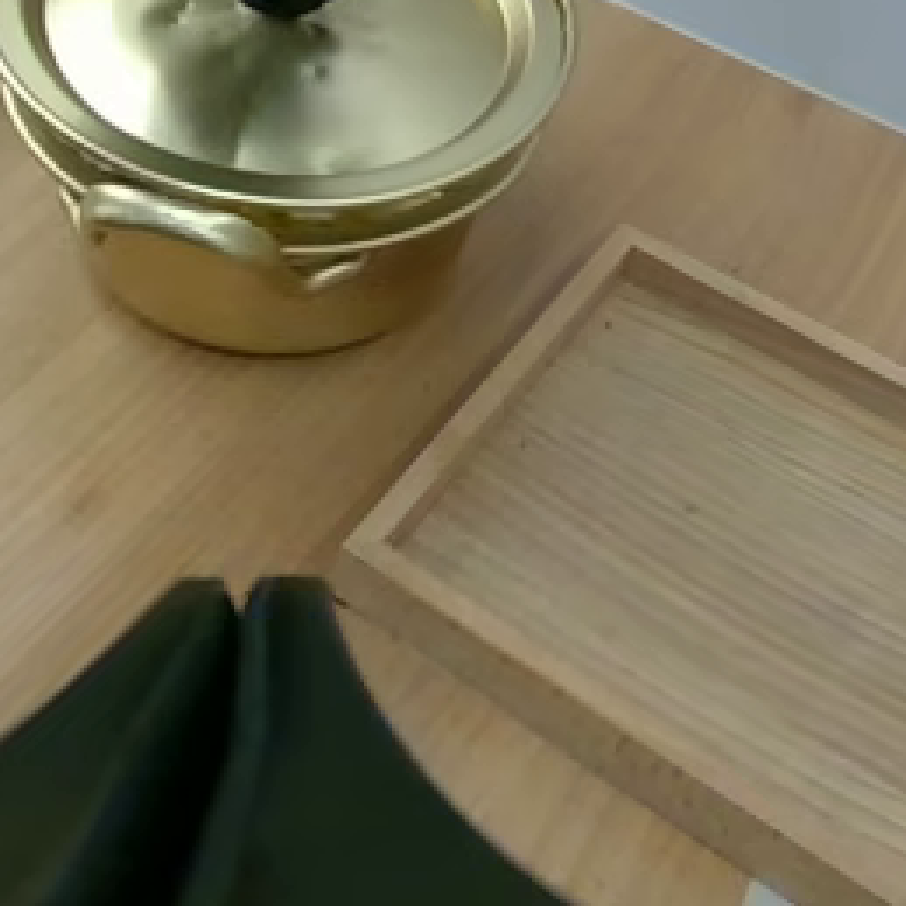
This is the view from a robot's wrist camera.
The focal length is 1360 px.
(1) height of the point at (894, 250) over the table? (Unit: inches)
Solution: 0.0 inches
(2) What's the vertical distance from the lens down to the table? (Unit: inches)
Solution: 12.8 inches
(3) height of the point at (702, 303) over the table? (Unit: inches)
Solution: 0.6 inches
